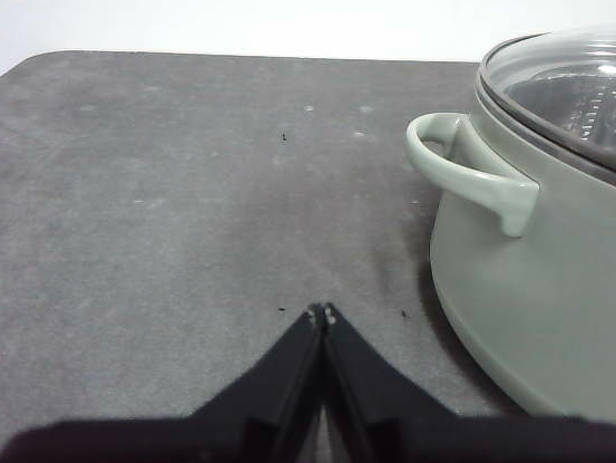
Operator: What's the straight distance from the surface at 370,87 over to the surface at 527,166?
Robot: 0.471m.
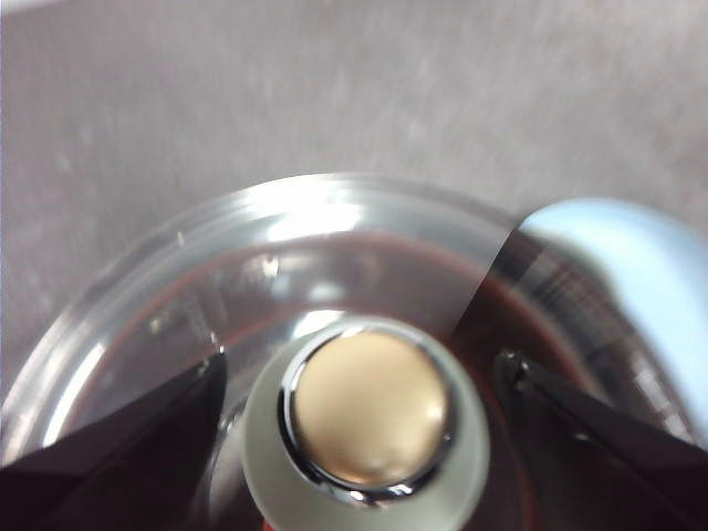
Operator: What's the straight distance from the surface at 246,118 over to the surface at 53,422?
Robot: 0.311m.
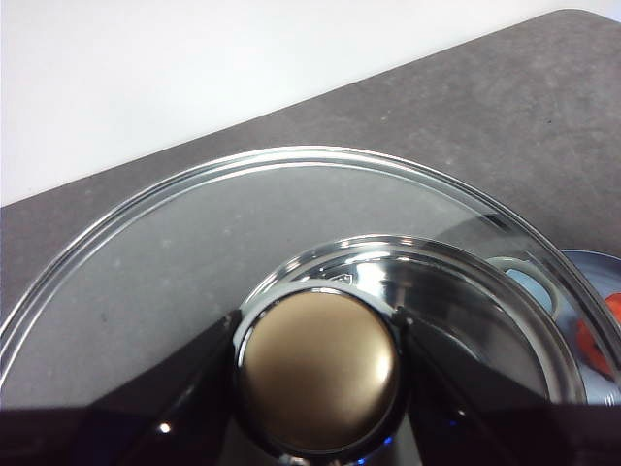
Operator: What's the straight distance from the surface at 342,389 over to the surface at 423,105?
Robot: 0.742m.
